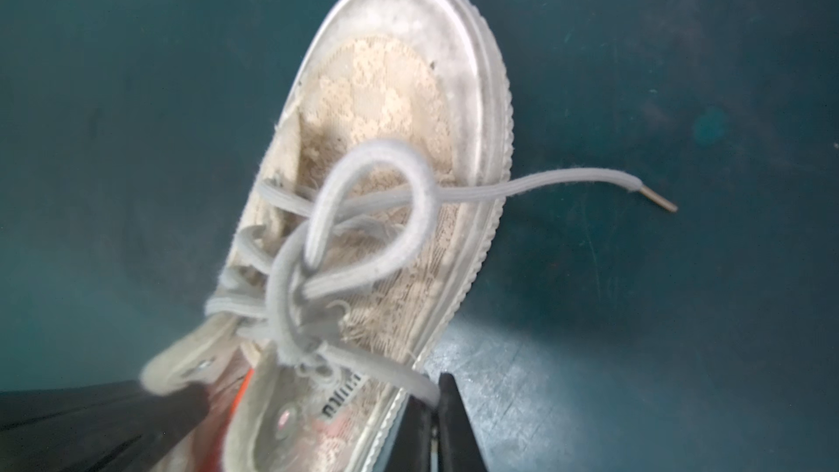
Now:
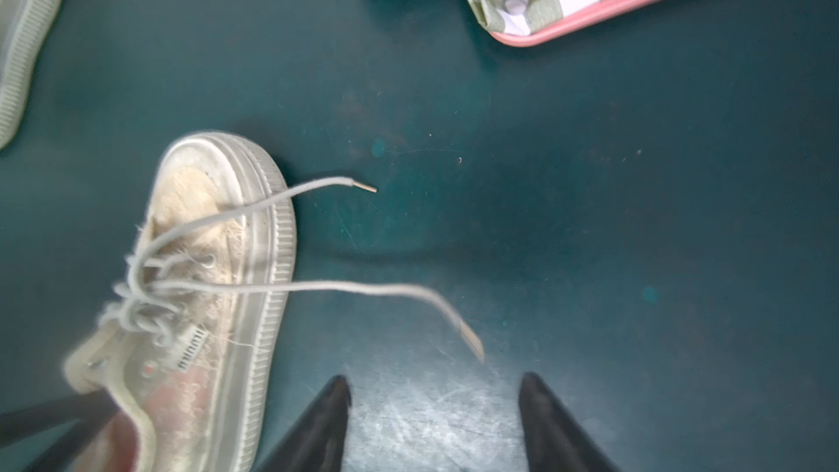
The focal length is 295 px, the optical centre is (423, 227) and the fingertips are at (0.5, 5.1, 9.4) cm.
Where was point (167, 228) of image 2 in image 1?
[317, 144]
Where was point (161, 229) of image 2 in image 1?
[309, 140]
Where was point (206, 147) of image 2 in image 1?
[439, 8]
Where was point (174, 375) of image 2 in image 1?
[313, 424]
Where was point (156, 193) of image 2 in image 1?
[315, 68]
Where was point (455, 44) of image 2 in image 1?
out of view
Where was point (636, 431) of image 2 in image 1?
out of view
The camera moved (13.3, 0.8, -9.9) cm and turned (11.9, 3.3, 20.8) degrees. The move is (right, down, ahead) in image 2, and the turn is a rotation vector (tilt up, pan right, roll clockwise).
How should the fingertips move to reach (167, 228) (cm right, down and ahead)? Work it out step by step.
Same point in image 1: (317, 144)
Lens distortion: small
Without the rotation = (317, 144) rotated by (-11.9, -3.3, -20.8) degrees = (288, 250)
Disparity in x = 288 - 167 = 121 px
Pixels from centre = 288 - 423 = -135 px
Depth = (focal length * move right - pixels from centre * move ahead) / disparity = (295 * 13.3 - (-135) * (-9.9)) / 121 = (3923.5 - 1336.5) / 121 = 2587 / 121 = 21.4 cm
Right of the camera = (x - centre x) * depth / focal length = (167 - 423) * 21.4 / 295 = -18.6 cm
Down from the camera = (y - centre y) * depth / focal length = (228 - 227) * 21.4 / 295 = 0.1 cm
From the fingertips = (right, down, depth) - fingertips = (-18.6, 0.1, 21.4) - (0.5, 5.1, 9.4) = (-19.1, -5.0, 12.0) cm
Is that point where the fingertips would close? no
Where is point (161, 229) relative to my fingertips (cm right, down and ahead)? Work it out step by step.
Same point in image 1: (309, 140)
Lens distortion: small
Without the rotation = (309, 140) rotated by (-11.9, -3.3, -20.8) degrees = (280, 250)
Disparity in x = 280 - 161 = 119 px
Pixels from centre = 280 - 423 = -143 px
Depth = (focal length * move right - pixels from centre * move ahead) / disparity = (295 * 13.3 - (-143) * (-9.9)) / 119 = (3923.5 - 1415.7) / 119 = 2507.8 / 119 = 21.1 cm
Right of the camera = (x - centre x) * depth / focal length = (161 - 423) * 21.1 / 295 = -18.7 cm
Down from the camera = (y - centre y) * depth / focal length = (229 - 227) * 21.1 / 295 = 0.1 cm
From the fingertips = (right, down, depth) - fingertips = (-18.7, 0.1, 21.1) - (0.5, 5.1, 9.4) = (-19.2, -5.0, 11.7) cm
Is that point where the fingertips would close? no
